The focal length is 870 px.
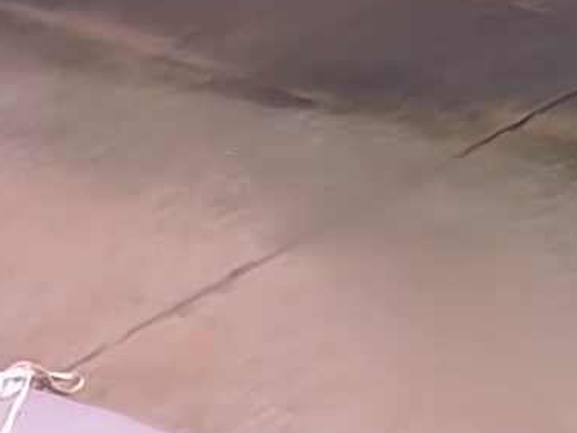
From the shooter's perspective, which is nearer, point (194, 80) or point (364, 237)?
point (364, 237)

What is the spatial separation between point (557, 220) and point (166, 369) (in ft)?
2.68

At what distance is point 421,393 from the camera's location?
1191 mm

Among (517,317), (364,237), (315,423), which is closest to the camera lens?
(315,423)

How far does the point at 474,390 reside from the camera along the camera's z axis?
120.0 centimetres

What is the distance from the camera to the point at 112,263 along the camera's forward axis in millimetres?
1374

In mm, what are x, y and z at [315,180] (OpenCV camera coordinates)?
(55, -78, 1917)

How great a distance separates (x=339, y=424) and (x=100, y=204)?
0.67 m

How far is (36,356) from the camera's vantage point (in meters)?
1.24

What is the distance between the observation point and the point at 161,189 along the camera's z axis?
63.74 inches

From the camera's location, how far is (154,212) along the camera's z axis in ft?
5.08

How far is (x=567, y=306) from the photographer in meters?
1.43

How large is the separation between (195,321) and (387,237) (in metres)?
0.50

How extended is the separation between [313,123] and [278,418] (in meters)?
1.15

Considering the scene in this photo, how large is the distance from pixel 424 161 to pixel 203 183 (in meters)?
0.51

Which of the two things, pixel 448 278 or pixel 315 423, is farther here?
pixel 448 278

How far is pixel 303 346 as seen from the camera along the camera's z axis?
128.3 centimetres

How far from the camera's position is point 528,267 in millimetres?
1547

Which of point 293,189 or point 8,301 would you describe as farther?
point 293,189

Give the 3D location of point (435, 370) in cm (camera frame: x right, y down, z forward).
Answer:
(20.1, 21.6, 124.8)

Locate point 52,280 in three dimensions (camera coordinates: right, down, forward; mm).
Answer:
(-380, 103, 1365)

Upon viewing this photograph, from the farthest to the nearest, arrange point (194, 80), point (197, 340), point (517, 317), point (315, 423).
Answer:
1. point (194, 80)
2. point (517, 317)
3. point (197, 340)
4. point (315, 423)

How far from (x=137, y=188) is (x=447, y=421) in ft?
2.48
